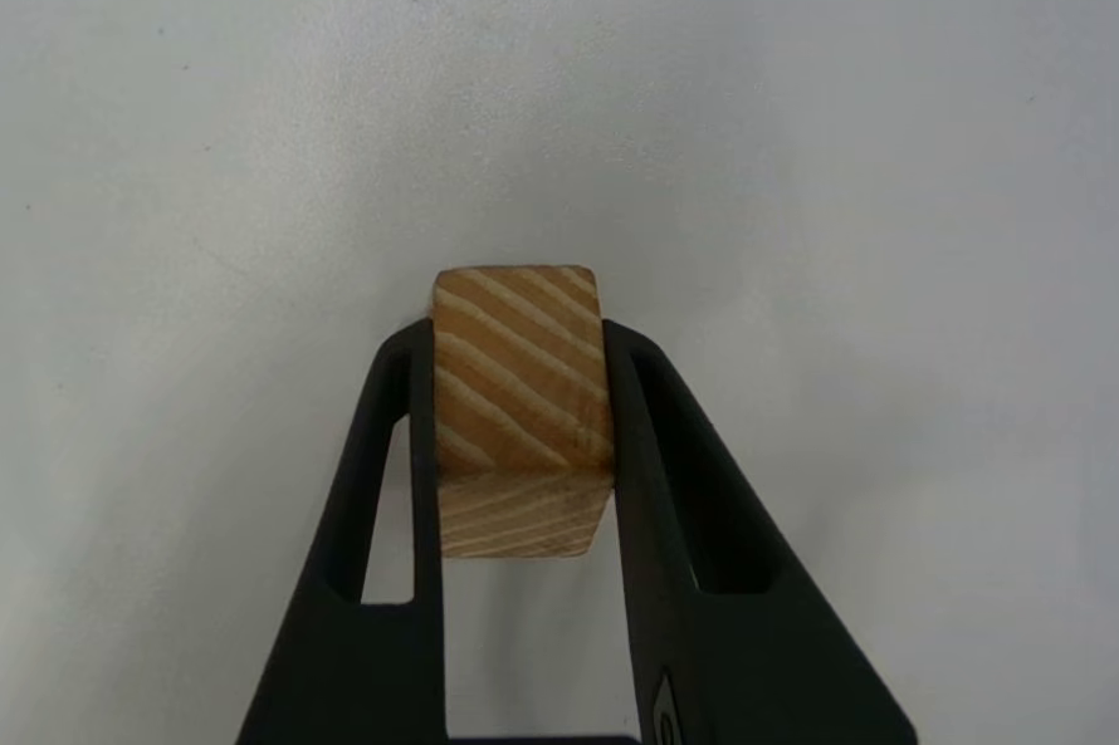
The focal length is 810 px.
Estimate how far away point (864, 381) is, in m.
0.134
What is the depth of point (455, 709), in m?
0.146
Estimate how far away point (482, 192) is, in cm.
12.5
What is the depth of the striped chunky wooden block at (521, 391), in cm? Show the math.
Real size ~ 4.5 cm
Edge pixels: (517, 267), (528, 556)
Size in the image = sqrt((528 - 517)**2 + (556 - 267)**2) = 289 px
Distance = focal length * real size / size in the image = 810 * 4.5 / 289 = 12.6 cm
